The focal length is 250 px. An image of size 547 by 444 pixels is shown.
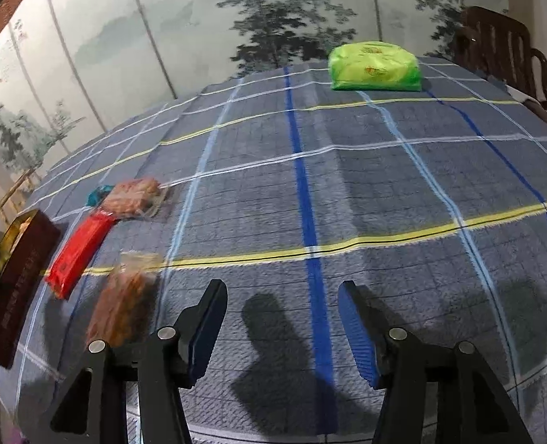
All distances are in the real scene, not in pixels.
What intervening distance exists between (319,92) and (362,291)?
0.311m

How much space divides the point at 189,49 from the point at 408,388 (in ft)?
3.942

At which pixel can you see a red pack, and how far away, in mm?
(77,247), 206 mm

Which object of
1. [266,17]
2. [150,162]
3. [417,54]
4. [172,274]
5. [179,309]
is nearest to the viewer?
[179,309]

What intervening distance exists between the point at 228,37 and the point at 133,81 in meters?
0.521

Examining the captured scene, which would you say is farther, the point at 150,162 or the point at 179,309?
the point at 150,162

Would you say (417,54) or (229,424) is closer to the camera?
(229,424)

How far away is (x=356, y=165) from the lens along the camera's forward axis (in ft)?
0.650

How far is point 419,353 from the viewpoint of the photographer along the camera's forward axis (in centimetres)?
6.0

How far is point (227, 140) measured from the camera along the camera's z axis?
289 millimetres

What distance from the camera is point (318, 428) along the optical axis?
3.30 inches

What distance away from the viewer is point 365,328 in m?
0.076

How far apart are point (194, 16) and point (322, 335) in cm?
116.1

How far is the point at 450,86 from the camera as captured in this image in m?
0.289

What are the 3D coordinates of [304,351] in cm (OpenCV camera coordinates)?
(1.5, 6.6, 11.3)

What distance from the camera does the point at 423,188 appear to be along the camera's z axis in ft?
0.536

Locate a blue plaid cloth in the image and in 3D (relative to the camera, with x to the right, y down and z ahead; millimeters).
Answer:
[360,189], at (66, -24, 178)

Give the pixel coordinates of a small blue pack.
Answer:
(96, 194)

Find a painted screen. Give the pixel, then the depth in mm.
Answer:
[199, 20], 747 mm

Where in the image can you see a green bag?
[374, 66]

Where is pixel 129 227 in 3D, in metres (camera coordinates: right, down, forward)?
(-0.146, 0.005, 0.222)

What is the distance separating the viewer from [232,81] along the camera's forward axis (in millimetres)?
517
